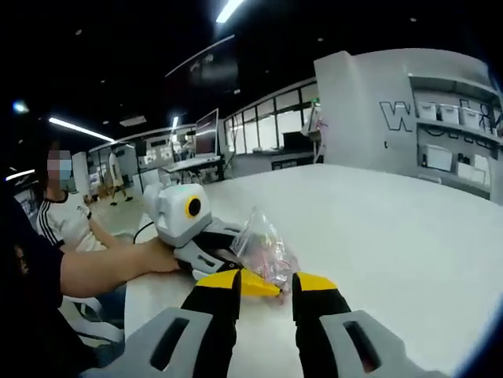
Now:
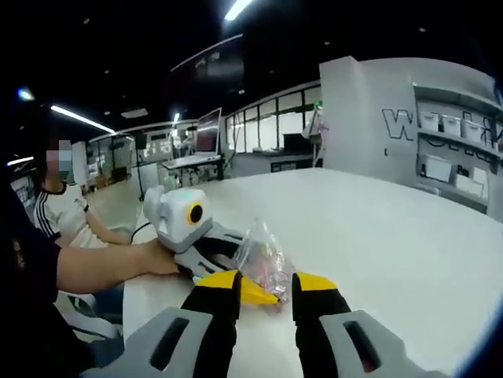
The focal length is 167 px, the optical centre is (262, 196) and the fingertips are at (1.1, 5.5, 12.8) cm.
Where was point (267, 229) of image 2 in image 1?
[266, 219]
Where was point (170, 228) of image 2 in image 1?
[169, 223]
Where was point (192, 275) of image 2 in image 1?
[191, 269]
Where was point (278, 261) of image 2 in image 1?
[278, 251]
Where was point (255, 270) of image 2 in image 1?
[254, 260]
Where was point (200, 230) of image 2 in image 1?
[200, 224]
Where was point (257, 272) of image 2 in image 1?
[256, 263]
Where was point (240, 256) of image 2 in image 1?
[237, 245]
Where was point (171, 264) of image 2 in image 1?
[171, 260]
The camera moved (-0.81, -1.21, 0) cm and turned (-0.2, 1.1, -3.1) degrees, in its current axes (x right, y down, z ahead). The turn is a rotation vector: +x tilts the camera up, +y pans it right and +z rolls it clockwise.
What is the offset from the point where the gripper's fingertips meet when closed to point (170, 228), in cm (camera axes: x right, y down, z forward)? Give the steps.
Same point in image 1: (169, 223)
Lens distortion: too large to triangulate
Depth ≈ 16.5 cm
Right of the camera ≈ -10.3 cm
Down from the camera ≈ 3.6 cm
Offset = (right, down, depth) − fingertips = (-10.3, 3.6, 16.5) − (1.1, 5.5, 12.8) = (-11.4, -1.9, 3.7) cm
Between the fingers? no
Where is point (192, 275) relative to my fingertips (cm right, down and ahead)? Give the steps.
Same point in image 1: (191, 269)
Lens distortion: too large to triangulate
Depth ≈ 16.4 cm
Right of the camera ≈ -8.0 cm
Down from the camera ≈ 9.0 cm
Offset = (right, down, depth) − fingertips = (-8.0, 9.0, 16.4) − (1.1, 5.5, 12.8) = (-9.1, 3.5, 3.6) cm
Between the fingers? no
